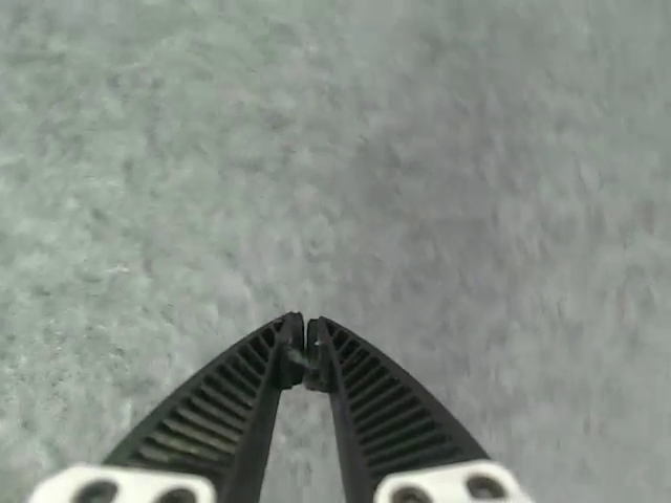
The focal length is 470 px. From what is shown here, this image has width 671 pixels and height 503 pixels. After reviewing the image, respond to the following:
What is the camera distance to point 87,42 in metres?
0.221

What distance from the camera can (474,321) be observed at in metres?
0.230

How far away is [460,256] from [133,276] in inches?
6.08

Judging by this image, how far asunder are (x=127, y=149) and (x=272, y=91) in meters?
0.073

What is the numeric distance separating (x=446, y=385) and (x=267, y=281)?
99 millimetres

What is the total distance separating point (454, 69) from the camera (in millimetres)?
236

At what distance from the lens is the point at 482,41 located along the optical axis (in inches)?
9.39

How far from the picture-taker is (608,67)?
243 millimetres

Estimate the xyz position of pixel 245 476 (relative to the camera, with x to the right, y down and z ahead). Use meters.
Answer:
(-0.018, 0.040, 0.084)

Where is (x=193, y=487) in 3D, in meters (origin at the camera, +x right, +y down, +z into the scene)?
(-0.023, 0.036, 0.072)

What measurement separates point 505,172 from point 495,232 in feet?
0.100

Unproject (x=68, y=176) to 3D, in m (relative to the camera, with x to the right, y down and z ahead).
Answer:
(-0.126, -0.034, 0.217)

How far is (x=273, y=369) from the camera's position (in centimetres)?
10.9

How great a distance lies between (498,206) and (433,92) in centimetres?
6.5

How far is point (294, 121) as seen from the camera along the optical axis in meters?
0.228

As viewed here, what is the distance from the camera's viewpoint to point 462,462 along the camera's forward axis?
3.16 inches

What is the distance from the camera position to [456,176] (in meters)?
0.233

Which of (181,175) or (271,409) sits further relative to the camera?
(181,175)

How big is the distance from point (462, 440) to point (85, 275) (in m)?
0.193

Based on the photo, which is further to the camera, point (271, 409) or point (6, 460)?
point (6, 460)
